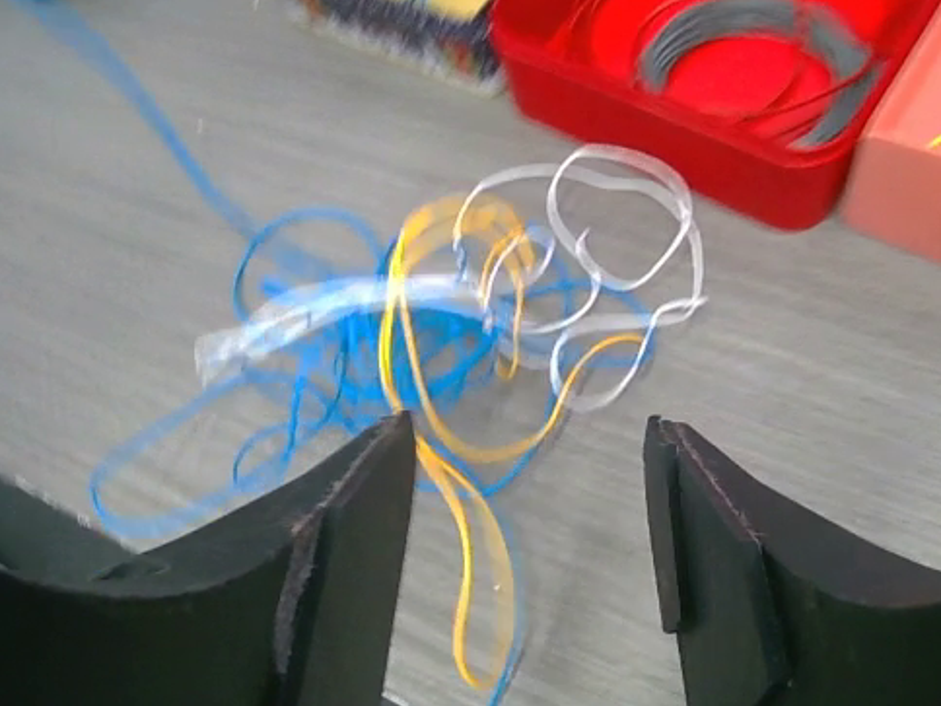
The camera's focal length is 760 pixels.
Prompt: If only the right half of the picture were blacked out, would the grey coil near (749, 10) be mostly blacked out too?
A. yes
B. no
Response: A

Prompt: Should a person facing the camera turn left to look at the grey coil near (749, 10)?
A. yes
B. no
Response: A

